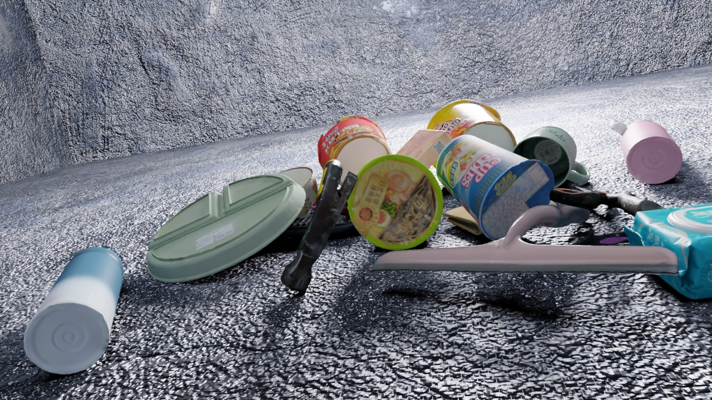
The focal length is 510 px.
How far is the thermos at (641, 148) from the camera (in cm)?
75.7
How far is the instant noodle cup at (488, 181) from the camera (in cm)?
58.2
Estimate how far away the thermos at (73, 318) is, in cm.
52.1
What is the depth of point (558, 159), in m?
0.723
